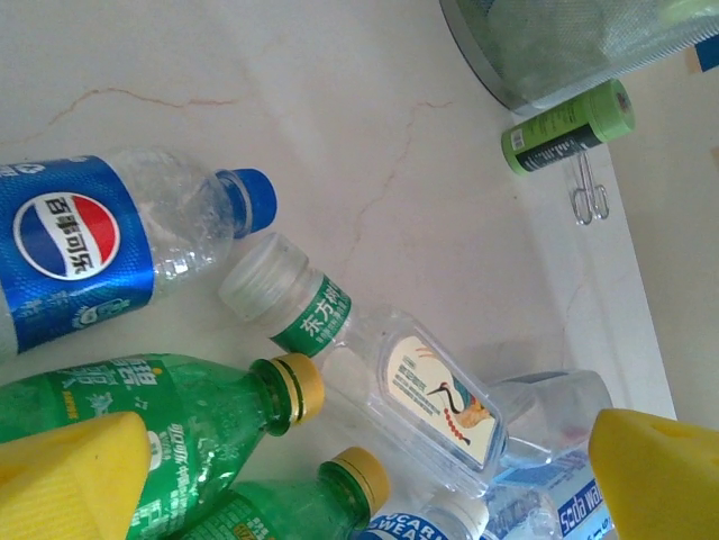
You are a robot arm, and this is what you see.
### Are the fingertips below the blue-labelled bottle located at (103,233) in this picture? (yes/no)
Yes.

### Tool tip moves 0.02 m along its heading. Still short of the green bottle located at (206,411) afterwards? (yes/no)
Yes.

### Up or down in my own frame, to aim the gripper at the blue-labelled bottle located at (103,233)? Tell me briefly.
You'd move up.

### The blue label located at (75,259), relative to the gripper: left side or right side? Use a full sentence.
To reach the blue label located at (75,259), the hand has to go left.

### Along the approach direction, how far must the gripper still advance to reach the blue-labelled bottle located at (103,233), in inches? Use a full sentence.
The approach-axis offset between the TCP and the blue-labelled bottle located at (103,233) is 2.2 in.

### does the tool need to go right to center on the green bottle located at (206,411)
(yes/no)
No.

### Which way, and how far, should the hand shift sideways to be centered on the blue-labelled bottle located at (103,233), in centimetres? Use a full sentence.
Centering the tool tip on the blue-labelled bottle located at (103,233) calls for a sideways translation of 8.1 cm left.

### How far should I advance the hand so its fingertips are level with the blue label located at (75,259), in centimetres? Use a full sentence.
Projected onto the approach axis, the distance from the fingertips to the blue label located at (75,259) comes to 4.7 cm.

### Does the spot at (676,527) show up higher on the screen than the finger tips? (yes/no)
No.

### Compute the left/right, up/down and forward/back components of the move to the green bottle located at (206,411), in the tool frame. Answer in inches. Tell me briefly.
You'd move 2.0 in left, 1.2 in down and 1.5 in forward.

